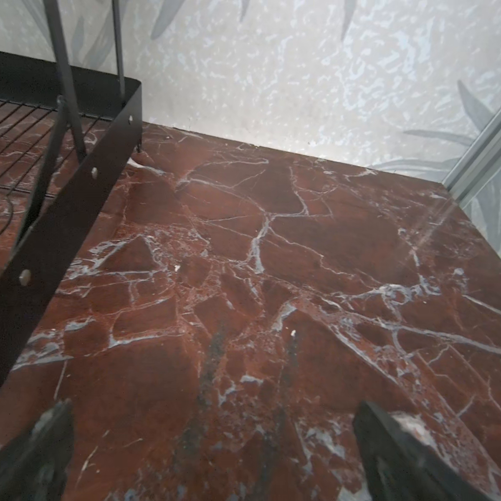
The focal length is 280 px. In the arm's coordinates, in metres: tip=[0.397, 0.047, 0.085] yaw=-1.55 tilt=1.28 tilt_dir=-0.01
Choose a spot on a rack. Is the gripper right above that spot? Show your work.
Rack: pixel (46, 234)
Where the gripper would land: (195, 470)
Error right in the picture: about -0.095 m
Error up in the picture: about 0.088 m
Picture right, in the arm's axes = (cos(yaw), sin(yaw)) = (cos(-1.55), sin(-1.55)) = (0.021, -1.000)
Picture up, in the arm's axes = (-sin(yaw), cos(yaw)) = (1.000, 0.021)
Move = error right * picture right + error up * picture up = -0.095 * (0.021, -1.000) + 0.088 * (1.000, 0.021) = (0.086, 0.097) m
Target = tip + move = (0.397, 0.047) + (0.086, 0.097) = (0.483, 0.144) m
Distance to move = sqrt(0.086^2 + 0.097^2) = 0.130 m
Lined up (within 0.02 m)? 0.130 >= 0.02, so no
